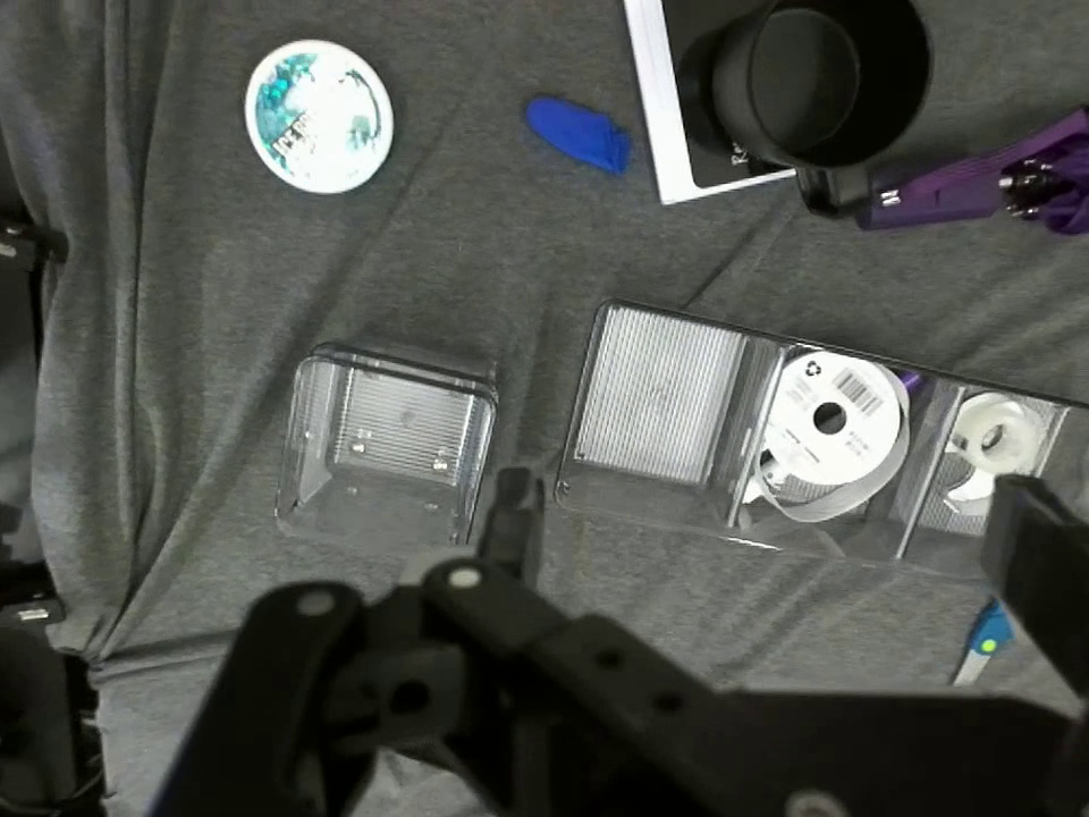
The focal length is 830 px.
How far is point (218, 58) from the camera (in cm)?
45.4
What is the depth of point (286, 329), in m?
0.504
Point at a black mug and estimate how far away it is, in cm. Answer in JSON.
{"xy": [821, 64], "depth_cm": 43.7}
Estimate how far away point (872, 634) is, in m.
0.615
